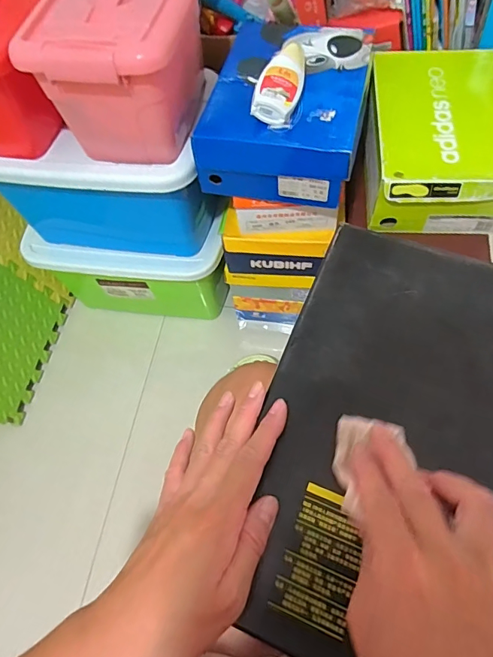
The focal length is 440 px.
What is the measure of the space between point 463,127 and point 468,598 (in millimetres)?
622

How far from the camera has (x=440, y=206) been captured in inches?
24.44

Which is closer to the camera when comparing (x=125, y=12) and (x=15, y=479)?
(x=125, y=12)

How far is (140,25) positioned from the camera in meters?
0.512

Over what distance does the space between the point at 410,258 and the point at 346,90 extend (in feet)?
1.212

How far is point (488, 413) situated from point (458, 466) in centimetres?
4.1

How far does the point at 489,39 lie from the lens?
0.707 meters

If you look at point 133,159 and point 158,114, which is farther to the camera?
point 133,159

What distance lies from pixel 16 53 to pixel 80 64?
9.2cm

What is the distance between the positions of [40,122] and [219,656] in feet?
2.267

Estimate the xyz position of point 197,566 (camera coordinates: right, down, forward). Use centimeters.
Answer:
(-2.6, 12.7, 24.0)

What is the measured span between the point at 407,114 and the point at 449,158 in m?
0.101

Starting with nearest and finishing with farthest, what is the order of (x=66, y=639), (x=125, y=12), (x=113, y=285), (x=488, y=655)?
(x=488, y=655) → (x=66, y=639) → (x=125, y=12) → (x=113, y=285)

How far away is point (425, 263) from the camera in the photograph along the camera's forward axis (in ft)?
1.107

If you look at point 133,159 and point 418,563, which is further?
point 133,159

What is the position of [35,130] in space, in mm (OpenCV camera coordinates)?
(-307, -291, 650)

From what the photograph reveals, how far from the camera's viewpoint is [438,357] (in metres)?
0.304

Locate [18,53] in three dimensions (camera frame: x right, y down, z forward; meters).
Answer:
(-0.265, -0.320, 0.516)

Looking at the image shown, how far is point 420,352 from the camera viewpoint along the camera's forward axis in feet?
1.006

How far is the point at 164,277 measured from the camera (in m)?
0.855

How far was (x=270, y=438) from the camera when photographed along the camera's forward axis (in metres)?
0.284

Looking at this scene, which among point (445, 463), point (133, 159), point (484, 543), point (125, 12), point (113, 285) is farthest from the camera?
point (113, 285)

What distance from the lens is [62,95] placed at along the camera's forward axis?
547mm
